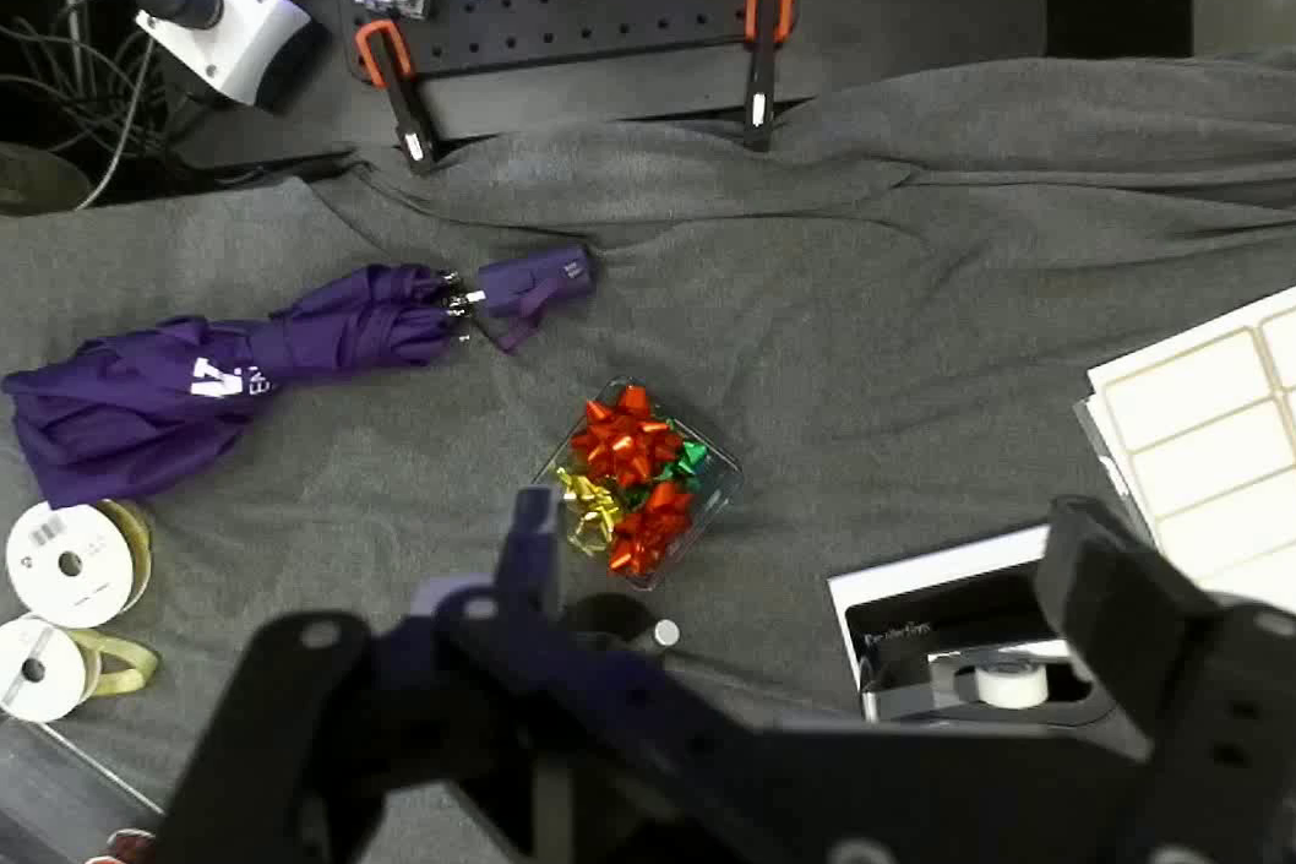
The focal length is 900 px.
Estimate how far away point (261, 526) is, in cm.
68.0
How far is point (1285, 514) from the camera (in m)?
0.623
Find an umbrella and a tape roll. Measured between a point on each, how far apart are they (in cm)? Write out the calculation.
Umbrella: at (131, 411), depth: about 60.7 cm
Tape roll: at (1013, 680), depth: about 58.8 cm
Offset across the image: about 61.3 cm
Depth offset = 60.7 - 58.8 = 1.9 cm
Straight-line distance = sqrt(offset across the image^2 + depth offset^2) = sqrt(61.3^2 + 1.9^2) = 61.3 cm
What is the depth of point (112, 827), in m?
0.726
